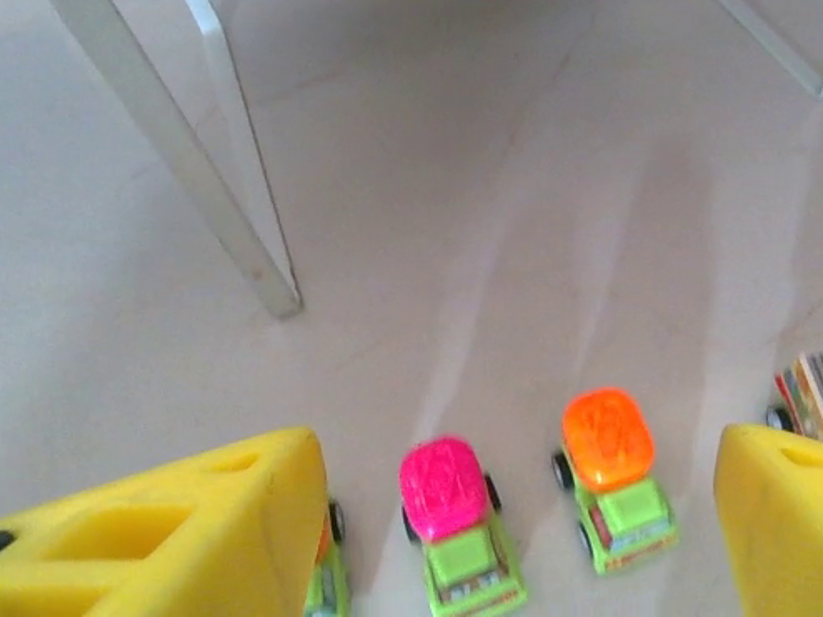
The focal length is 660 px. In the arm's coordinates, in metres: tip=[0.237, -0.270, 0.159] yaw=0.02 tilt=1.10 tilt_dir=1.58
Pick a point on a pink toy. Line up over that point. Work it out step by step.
Pink toy: at (443, 484)
Going straight down, the gripper lands at: (515, 590)
Offset right in the image ≈ -0.021 m
Offset up in the image ≈ 0.026 m
Image right, in the arm's axes = (cos(yaw), sin(yaw)) = (cos(0.02), sin(0.02)) = (1.000, 0.020)
Image up, in the arm's axes = (-sin(yaw), cos(yaw)) = (-0.020, 1.000)
Move = offset right * image right + offset up * image up = -0.021 * (1.000, 0.020) + 0.026 * (-0.020, 1.000) = (-0.022, 0.026) m
Goal = tip + move = (0.237, -0.270) + (-0.022, 0.026) = (0.215, -0.244) m
Length of the move = sqrt((-0.022)^2 + 0.026^2) = 0.034 m
Lined up before moving (within 0.02 m)? 0.034 >= 0.02, so no
